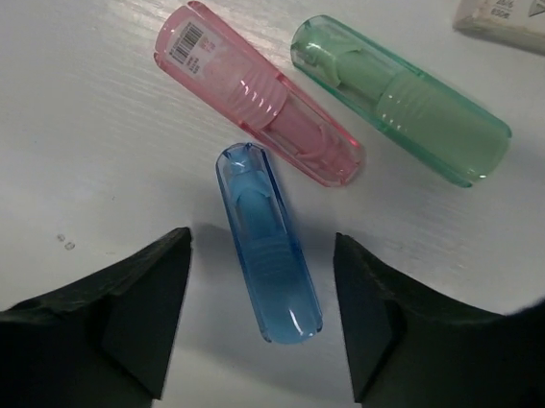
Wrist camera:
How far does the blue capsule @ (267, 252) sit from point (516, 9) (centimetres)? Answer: Estimated: 11.6 centimetres.
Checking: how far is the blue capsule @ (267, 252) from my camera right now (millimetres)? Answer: 146 millimetres or so.
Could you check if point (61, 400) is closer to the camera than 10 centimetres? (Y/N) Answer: Y.
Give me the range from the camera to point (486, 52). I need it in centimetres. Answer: 13.3 centimetres from the camera.
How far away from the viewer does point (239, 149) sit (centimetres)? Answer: Maybe 14.2 centimetres.
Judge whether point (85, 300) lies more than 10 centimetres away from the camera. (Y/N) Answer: N.
